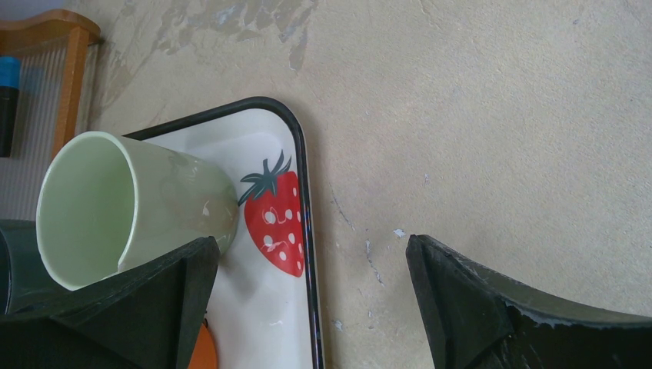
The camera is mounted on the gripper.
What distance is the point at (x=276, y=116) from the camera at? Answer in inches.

9.1 inches

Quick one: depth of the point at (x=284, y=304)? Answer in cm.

22.2 centimeters

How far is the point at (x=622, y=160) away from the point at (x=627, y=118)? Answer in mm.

22 millimeters

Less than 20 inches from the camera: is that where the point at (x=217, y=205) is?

Yep

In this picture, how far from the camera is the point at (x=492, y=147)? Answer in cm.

18.8 centimeters

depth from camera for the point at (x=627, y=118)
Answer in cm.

16.6 centimeters

